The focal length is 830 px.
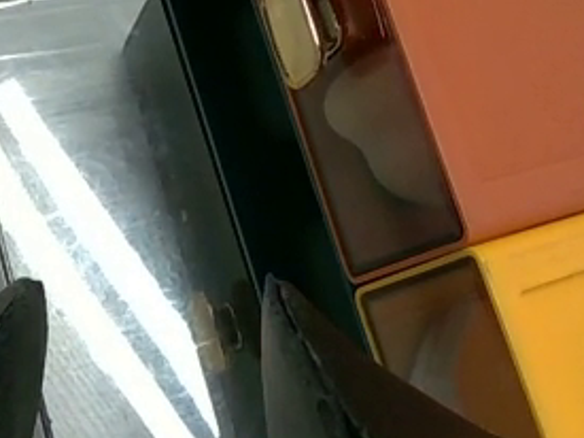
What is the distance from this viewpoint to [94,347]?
1.348ft

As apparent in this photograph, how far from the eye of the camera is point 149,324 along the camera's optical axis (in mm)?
425

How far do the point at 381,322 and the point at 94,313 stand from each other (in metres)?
0.184

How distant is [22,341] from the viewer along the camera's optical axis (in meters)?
0.123

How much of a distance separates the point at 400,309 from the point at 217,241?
0.453 ft

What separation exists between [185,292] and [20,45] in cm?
15.9

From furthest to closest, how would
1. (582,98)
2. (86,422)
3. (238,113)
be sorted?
(86,422), (238,113), (582,98)

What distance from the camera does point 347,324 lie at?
30.5 cm

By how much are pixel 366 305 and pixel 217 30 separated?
13.3 centimetres

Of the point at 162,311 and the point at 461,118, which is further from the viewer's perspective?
the point at 162,311

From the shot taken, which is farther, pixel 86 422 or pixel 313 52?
pixel 86 422

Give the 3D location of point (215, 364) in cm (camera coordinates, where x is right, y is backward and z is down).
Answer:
(-3.7, -39.6, 6.9)

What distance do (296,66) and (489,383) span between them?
0.366ft

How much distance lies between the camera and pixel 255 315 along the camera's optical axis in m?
0.377

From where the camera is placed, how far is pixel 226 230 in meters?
0.381

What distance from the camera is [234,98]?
13.59 inches

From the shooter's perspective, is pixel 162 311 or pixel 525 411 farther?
pixel 162 311

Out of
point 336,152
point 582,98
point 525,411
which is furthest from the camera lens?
point 336,152

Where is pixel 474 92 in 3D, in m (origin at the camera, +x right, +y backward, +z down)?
(0.051, -0.243, -0.036)

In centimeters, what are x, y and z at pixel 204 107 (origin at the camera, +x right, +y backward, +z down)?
(-4.0, -37.3, -5.0)

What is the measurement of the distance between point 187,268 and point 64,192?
7.6 centimetres

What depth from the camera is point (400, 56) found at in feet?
0.786

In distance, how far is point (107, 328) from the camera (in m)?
0.416
